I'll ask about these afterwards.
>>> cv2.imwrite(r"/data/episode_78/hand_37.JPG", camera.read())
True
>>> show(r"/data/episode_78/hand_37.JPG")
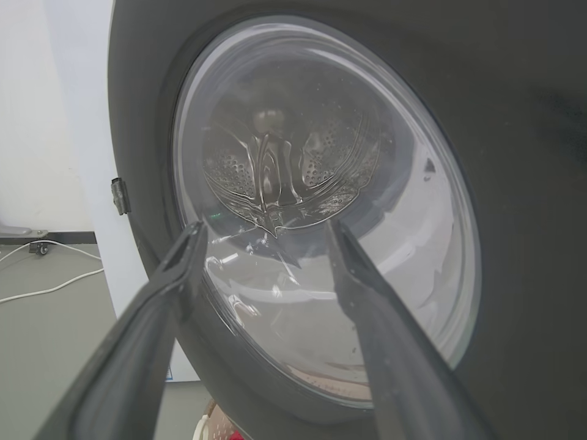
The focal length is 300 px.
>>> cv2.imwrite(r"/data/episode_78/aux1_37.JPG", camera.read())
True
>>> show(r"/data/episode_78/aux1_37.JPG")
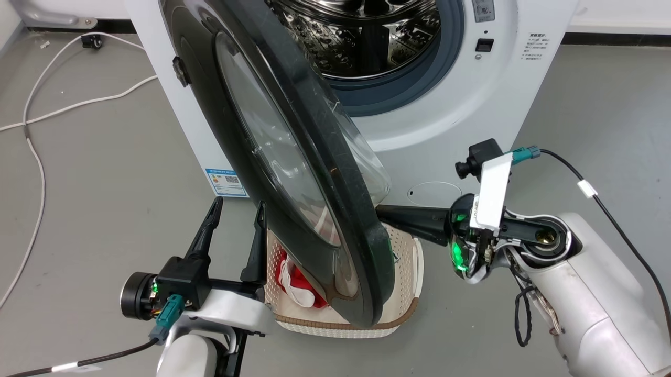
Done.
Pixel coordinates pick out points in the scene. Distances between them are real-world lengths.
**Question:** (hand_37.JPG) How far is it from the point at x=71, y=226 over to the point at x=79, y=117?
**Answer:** 89.4 cm

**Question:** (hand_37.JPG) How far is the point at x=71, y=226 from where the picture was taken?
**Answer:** 103.4 cm

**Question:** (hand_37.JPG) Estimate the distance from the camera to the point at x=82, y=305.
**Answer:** 80.4 cm

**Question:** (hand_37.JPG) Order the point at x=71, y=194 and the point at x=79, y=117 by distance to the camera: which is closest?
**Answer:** the point at x=79, y=117

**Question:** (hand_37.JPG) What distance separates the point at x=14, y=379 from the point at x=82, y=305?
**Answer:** 23.3 cm

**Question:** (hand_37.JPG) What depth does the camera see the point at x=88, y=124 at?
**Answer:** 35.0 cm

